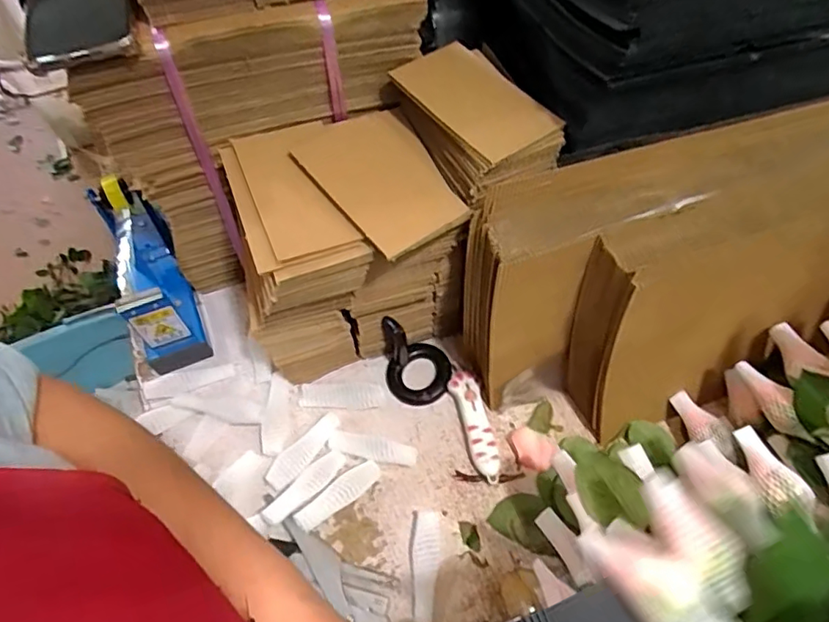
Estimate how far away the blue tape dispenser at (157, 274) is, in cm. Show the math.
Edge pixels: (103, 177), (190, 365)
Physical size across the line of sight ≈ 22.0 cm
Apparent size = sqrt((190 - 103)^2 + (365 - 177)^2) = 207 px
Focal length ≈ 550 px
Depth = focal length * physical size / apparent size = 550 * 22.0 / 207 = 58.5 cm
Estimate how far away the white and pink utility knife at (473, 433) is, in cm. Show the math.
Edge pixels: (457, 368), (494, 484)
Physical size across the line of sight ≈ 12.5 cm
Apparent size = sqrt((494 - 457)^2 + (484 - 368)^2) = 122 px
Depth = focal length * physical size / apparent size = 550 * 12.5 / 122 = 56.4 cm
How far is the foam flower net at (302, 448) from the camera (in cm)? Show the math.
Edge pixels: (268, 484), (337, 416)
Physical size across the line of sight ≈ 9.6 cm
Apparent size = sqrt((337 - 268)^2 + (484 - 416)^2) = 97 px
Depth = focal length * physical size / apparent size = 550 * 9.6 / 97 = 54.4 cm
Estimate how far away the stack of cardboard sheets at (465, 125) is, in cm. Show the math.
Edge pixels: (439, 48), (521, 175)
Physical size across the line of sight ≈ 13.2 cm
Apparent size = sqrt((521 - 439)^2 + (175 - 48)^2) = 151 px
Depth = focal length * physical size / apparent size = 550 * 13.2 / 151 = 48.1 cm
